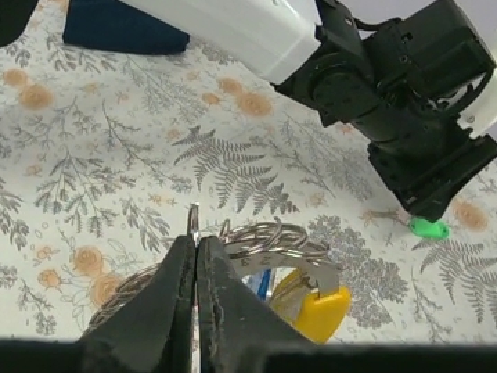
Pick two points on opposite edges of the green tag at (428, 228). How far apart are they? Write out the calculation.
Physical span ≈ 4.7 cm
Edges: (409, 226), (449, 231)
Span in the image = √((449 − 409)² + (231 − 226)²) = 40 px
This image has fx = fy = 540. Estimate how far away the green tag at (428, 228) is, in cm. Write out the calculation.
Distance = focal length × physical span / span in the image = 540 × 4.7 / 40 = 63.5 cm
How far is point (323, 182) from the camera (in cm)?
62.5
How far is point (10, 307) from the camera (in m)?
0.466
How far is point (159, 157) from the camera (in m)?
0.602
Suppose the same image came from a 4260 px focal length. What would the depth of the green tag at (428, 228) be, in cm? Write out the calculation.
Distance = focal length × physical span / span in the image = 4260 × 4.7 / 40 = 500.6 cm
